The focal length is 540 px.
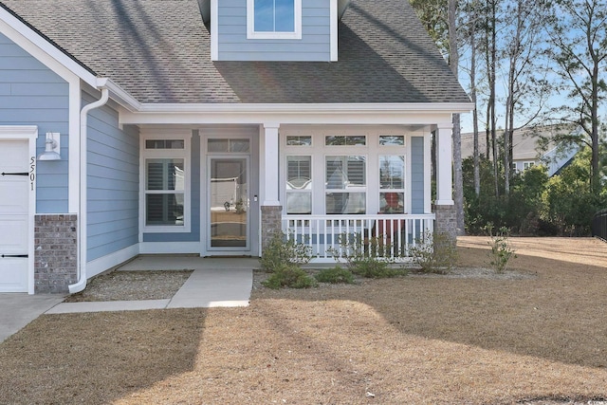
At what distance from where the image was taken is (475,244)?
49.0ft

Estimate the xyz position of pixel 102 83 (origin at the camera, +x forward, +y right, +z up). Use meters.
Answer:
(7.14, -2.67, 1.58)

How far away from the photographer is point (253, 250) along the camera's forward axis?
10914 millimetres

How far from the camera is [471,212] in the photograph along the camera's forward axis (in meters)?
20.1

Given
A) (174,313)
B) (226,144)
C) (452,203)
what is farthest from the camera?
(226,144)

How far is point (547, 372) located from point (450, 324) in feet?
4.76

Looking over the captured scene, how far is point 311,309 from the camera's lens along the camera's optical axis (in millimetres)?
6195

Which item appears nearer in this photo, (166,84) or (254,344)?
(254,344)

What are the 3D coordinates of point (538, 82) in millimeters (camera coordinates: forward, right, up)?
(24719, 10819, 5552)

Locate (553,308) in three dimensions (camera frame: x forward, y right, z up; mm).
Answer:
(6297, 2934, -1247)

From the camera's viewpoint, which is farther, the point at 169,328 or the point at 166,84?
the point at 166,84

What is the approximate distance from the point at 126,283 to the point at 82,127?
2.37 meters

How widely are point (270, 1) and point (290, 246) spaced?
208 inches

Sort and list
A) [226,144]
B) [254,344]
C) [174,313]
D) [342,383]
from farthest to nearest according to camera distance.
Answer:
[226,144] → [174,313] → [254,344] → [342,383]

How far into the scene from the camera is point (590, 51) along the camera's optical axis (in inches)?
962

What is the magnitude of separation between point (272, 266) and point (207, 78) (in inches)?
151

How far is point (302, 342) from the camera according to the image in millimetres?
4898

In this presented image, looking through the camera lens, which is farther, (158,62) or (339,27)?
(339,27)

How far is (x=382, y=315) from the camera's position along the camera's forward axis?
592cm

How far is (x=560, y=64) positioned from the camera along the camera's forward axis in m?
24.6

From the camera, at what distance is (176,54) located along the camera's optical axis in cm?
1082

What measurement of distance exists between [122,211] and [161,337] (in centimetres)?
500

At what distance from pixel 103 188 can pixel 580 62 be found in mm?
23568
